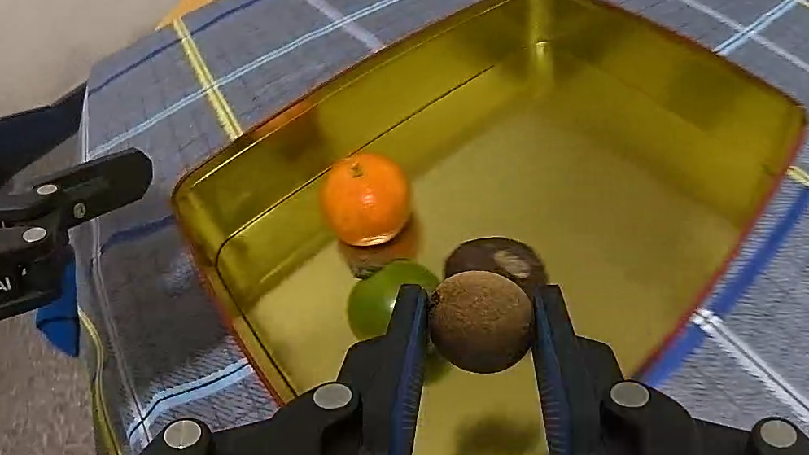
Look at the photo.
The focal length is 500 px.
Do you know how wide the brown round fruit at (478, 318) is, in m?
0.023 m

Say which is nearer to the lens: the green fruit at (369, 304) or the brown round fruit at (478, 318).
the brown round fruit

